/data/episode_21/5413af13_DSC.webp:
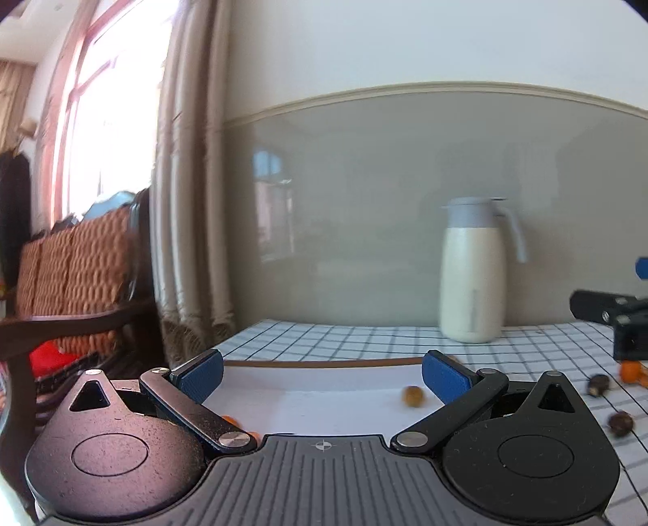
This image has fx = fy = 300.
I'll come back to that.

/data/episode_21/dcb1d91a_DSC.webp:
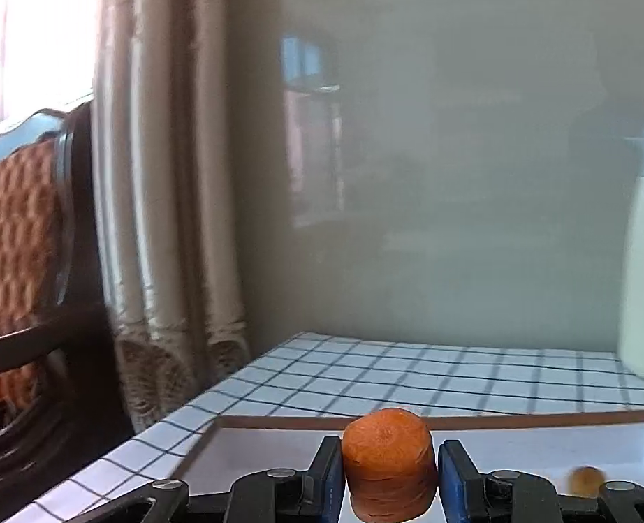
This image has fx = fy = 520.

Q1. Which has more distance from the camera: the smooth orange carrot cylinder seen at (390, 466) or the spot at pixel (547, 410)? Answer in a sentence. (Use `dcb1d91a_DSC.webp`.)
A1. The spot at pixel (547, 410) is the more distant one.

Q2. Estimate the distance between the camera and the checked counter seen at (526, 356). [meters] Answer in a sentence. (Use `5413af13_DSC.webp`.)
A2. It's roughly 0.420 metres from the lens.

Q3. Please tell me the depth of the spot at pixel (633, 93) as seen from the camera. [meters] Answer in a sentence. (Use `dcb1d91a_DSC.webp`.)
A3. It's about 0.520 metres away.

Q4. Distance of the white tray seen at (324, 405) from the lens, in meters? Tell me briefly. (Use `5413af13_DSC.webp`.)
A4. Estimated at 0.350 metres.

